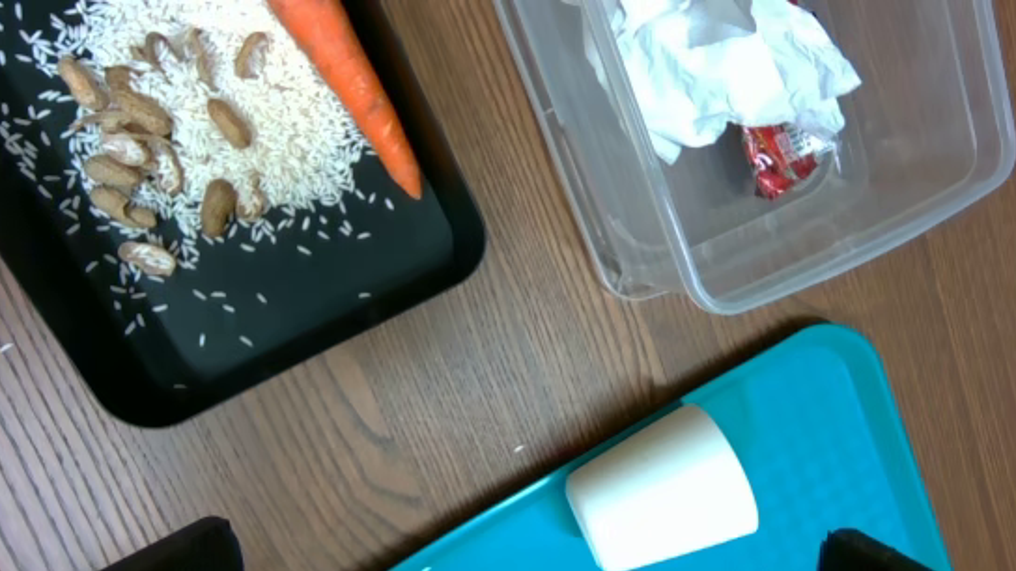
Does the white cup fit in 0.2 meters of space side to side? Yes
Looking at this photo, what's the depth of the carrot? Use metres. 0.282 meters
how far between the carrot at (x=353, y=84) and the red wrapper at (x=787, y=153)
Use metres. 0.236 meters
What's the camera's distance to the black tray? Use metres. 0.314 meters
